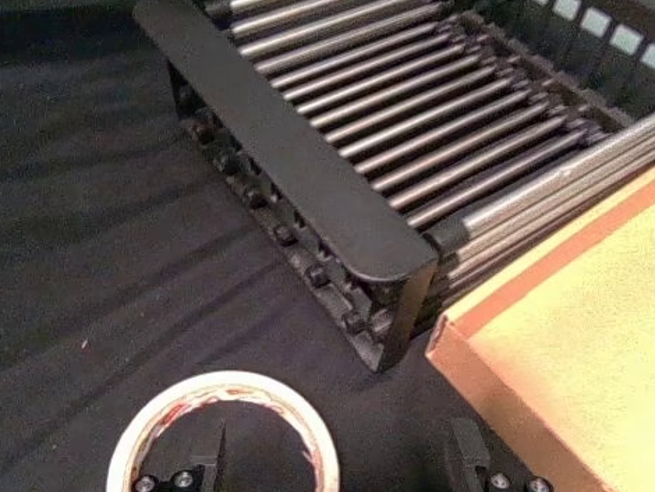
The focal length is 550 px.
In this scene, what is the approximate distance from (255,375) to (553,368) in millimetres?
142

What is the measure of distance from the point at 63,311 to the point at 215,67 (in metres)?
0.144

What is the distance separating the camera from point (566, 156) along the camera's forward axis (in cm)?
35.4

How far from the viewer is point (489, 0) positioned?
1.339 ft

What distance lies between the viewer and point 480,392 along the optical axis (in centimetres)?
23.9

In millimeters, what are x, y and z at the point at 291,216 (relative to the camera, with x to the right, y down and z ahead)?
(-19, -15, 289)

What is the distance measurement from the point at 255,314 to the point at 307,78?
18.9cm

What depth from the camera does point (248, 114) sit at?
0.240 m

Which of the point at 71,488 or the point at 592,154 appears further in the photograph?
the point at 592,154

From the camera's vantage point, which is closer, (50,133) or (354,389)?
(354,389)

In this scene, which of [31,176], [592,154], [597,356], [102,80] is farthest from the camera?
[102,80]

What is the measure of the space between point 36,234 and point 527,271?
0.262 metres

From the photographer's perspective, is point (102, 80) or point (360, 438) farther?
point (102, 80)

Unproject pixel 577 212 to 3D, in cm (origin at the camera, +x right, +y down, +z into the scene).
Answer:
(12.4, -1.7, 27.5)

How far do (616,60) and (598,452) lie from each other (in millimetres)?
251

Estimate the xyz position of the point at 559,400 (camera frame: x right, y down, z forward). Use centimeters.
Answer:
(10.8, 7.2, 25.2)

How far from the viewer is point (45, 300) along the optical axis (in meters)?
0.280

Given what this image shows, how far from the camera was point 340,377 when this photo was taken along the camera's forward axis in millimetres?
258

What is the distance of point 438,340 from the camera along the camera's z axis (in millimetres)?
249

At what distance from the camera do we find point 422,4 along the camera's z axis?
1.347 feet

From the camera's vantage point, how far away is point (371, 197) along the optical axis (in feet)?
0.686

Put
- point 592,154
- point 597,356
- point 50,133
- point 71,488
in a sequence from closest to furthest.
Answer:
1. point 71,488
2. point 592,154
3. point 597,356
4. point 50,133

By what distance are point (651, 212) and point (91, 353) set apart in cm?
32.2
